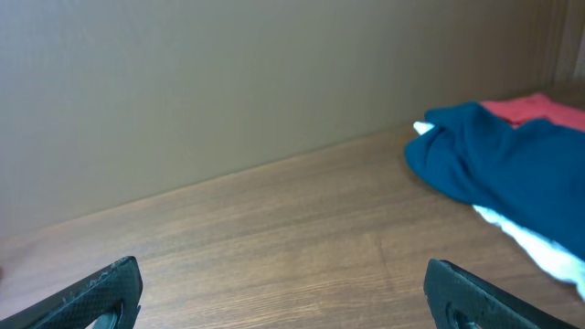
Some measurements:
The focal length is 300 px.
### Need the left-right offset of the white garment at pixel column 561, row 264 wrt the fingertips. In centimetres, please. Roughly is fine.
right: 24 centimetres

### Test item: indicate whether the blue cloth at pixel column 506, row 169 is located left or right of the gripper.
right

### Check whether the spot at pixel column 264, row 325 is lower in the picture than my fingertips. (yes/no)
yes

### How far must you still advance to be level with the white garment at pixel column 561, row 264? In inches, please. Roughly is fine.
5 inches

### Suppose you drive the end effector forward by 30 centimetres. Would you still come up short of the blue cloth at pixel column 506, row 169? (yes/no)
no

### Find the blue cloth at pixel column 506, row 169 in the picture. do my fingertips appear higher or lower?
lower

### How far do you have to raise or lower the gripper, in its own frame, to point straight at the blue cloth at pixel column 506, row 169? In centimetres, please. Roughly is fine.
down: 7 centimetres

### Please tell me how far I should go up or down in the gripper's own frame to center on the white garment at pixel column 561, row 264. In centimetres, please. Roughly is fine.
down: 11 centimetres

